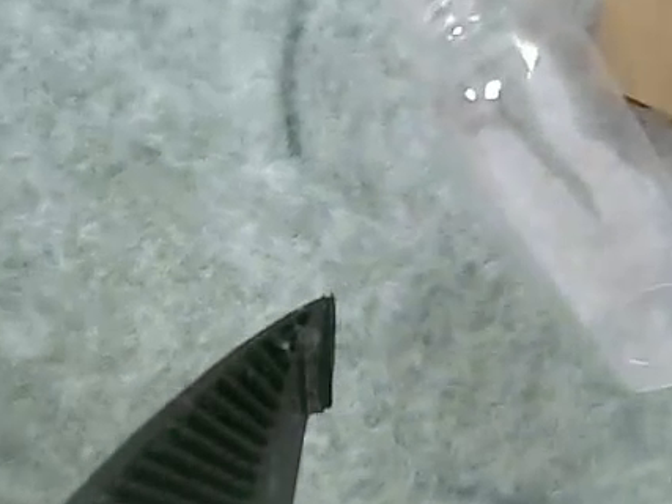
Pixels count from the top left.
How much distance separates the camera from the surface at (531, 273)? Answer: Around 19.1 centimetres.
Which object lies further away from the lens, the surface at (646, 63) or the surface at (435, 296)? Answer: Farther: the surface at (435, 296)
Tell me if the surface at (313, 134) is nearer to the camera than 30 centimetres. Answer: yep
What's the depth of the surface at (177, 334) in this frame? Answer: The surface at (177, 334) sits about 18.9 centimetres away.
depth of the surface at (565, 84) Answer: Maybe 17.3 centimetres.
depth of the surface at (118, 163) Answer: It's roughly 17.0 centimetres from the lens.
